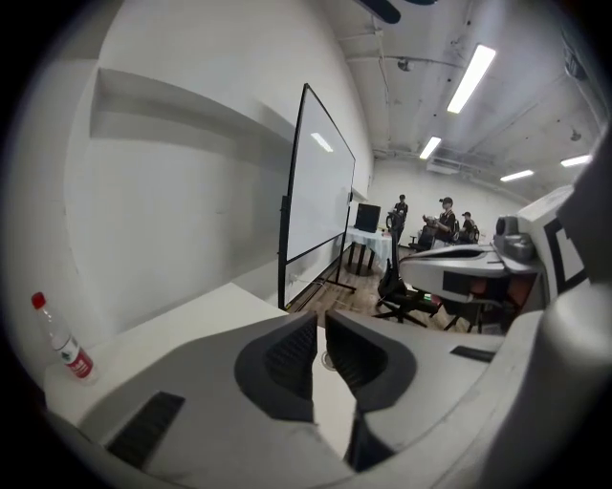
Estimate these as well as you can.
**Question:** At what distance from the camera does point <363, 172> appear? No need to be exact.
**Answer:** Looking through the camera, point <363, 172> is about 288 centimeters away.

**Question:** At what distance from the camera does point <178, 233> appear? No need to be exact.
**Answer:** Looking through the camera, point <178, 233> is about 46 centimeters away.

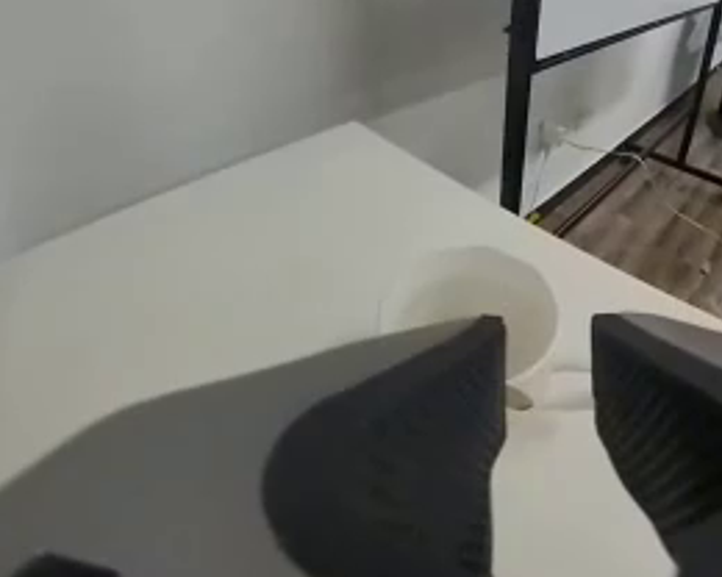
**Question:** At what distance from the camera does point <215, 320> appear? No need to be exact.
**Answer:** Looking through the camera, point <215, 320> is about 38 centimeters away.

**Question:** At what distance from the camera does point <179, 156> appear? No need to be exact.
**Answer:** Looking through the camera, point <179, 156> is about 63 centimeters away.

